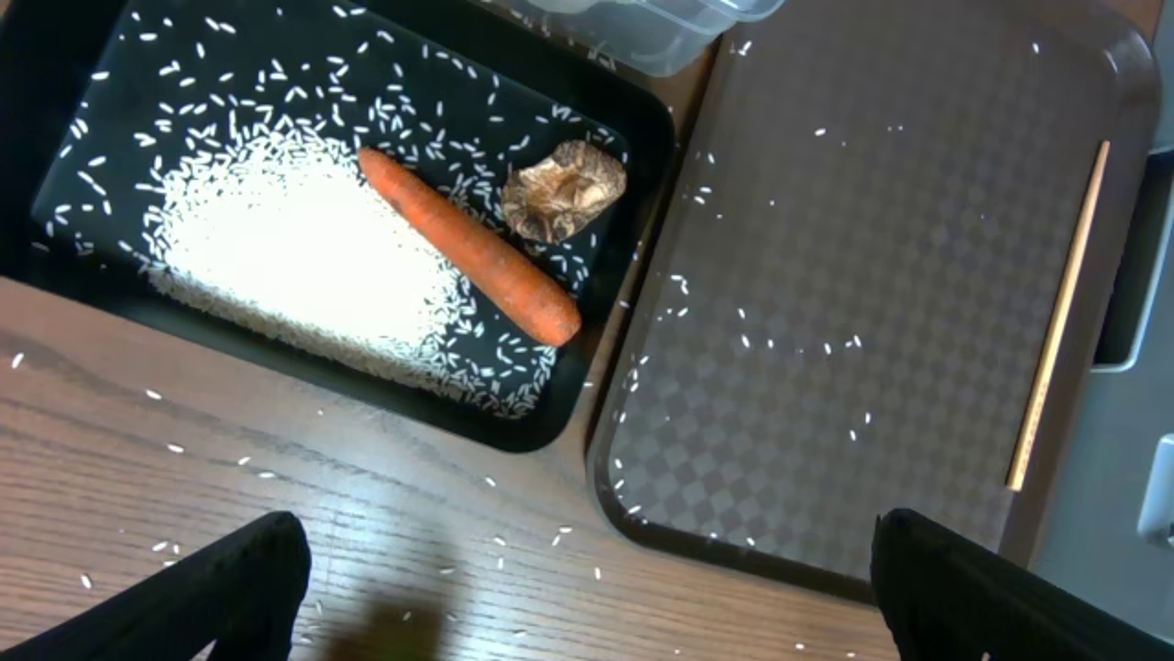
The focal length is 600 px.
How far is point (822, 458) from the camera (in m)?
0.354
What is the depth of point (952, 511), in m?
0.373
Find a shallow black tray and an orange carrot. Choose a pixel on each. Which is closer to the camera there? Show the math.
Shallow black tray: at (50, 46), depth ≈ 25.2 cm
Orange carrot: at (527, 294), depth ≈ 28.9 cm
Depths: 25.2 < 28.9
Answer: shallow black tray
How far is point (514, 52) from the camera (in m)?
0.300
